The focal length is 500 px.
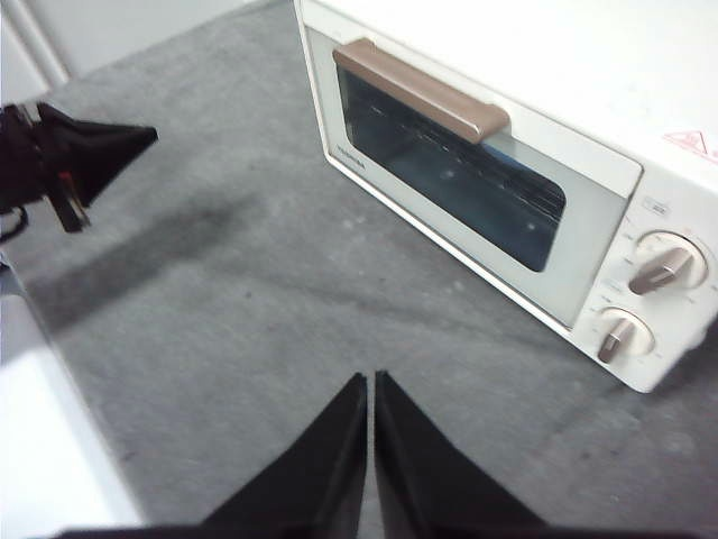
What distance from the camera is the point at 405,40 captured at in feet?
1.09

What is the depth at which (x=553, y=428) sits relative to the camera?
14.59 inches

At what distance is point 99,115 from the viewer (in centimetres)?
66.1

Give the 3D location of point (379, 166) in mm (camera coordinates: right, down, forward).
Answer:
(11, -95, 474)

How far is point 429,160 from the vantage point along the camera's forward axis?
401 millimetres

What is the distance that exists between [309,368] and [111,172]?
0.774ft

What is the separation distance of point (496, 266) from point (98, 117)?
21.69 inches

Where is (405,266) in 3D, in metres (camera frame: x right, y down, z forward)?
(0.035, -0.001, 0.471)

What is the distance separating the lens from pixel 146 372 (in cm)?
42.6

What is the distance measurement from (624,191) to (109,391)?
0.40 meters

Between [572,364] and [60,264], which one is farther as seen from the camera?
[60,264]

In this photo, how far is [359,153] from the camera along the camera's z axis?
0.49 meters

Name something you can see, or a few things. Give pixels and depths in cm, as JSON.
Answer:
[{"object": "steamer", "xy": [506, 147], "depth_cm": 31.4}]

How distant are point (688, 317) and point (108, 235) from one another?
20.18 inches

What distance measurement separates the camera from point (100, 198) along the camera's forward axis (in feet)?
1.85

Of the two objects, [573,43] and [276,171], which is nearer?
[573,43]

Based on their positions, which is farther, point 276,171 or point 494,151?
point 276,171

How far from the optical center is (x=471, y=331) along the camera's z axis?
425 millimetres
